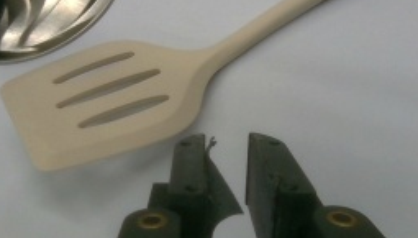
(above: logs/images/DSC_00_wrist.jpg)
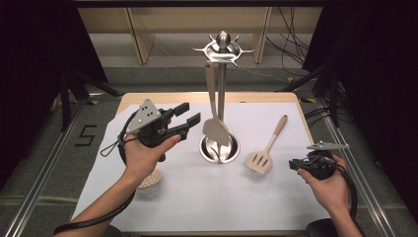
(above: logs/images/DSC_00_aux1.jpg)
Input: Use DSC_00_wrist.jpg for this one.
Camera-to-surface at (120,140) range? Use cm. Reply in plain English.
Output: I'd estimate 17.4 cm.
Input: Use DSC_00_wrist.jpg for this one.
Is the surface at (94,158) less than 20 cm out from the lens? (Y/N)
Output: Y
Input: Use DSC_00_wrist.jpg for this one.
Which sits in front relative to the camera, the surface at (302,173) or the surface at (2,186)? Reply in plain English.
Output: The surface at (302,173) is nearer.
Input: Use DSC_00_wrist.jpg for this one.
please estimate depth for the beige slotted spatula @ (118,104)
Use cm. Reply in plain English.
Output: That's 18.6 cm.
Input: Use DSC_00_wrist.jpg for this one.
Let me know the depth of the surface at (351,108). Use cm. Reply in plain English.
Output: Close to 20.4 cm.
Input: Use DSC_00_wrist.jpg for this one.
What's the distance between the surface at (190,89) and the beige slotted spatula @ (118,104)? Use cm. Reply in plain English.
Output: It's about 4.1 cm.
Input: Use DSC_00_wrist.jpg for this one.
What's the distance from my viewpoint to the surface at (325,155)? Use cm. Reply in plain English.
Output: Close to 19.3 cm.
